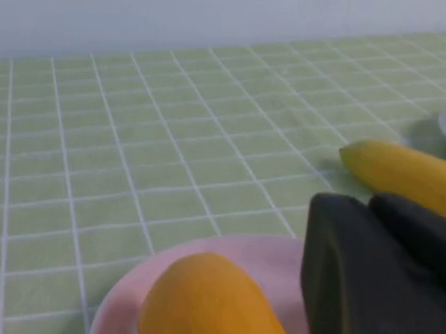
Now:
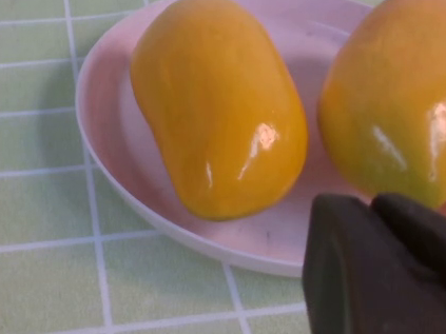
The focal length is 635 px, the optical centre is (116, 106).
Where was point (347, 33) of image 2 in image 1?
hidden
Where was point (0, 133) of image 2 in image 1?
out of view
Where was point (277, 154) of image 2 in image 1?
out of view
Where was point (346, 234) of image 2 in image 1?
on the gripper
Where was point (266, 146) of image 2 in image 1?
out of view
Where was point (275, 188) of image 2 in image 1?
out of view
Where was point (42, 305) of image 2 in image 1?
out of view
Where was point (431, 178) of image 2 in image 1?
out of view
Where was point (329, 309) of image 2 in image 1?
on the gripper
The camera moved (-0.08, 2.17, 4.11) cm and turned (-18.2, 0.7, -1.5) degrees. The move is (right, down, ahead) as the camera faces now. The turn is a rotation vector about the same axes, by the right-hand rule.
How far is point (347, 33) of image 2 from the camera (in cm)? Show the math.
Same point in image 1: hidden, so can't triangulate
Depth: about 34.7 cm
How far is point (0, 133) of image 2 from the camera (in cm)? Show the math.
Same point in image 1: out of view, so can't triangulate
Depth: about 30.5 cm
